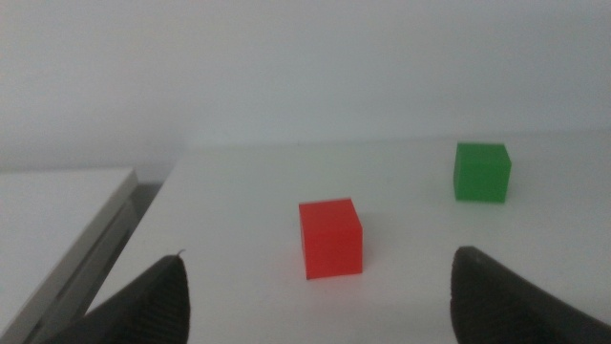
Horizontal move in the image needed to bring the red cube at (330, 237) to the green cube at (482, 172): right.
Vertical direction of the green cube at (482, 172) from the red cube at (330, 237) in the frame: up
